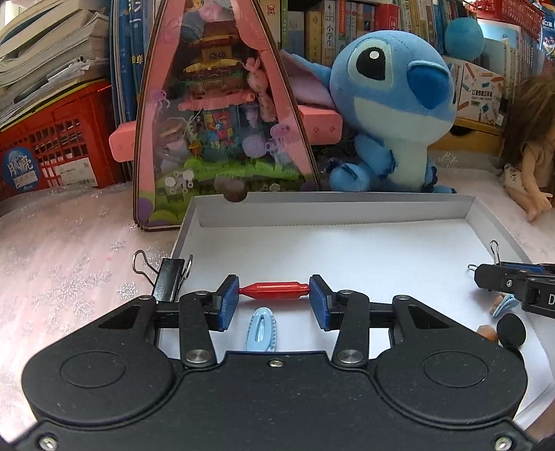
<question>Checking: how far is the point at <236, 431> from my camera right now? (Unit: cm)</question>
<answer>around 3.7 cm</answer>
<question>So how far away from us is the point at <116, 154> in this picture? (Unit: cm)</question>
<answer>around 22.2 cm</answer>
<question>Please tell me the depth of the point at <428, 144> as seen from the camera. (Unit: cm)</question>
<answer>around 22.2 cm</answer>
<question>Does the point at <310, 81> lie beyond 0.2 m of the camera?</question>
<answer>yes</answer>
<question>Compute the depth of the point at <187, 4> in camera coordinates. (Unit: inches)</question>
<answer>around 4.9 in</answer>
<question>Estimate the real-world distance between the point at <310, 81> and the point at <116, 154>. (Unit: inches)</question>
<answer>around 8.4 in</answer>
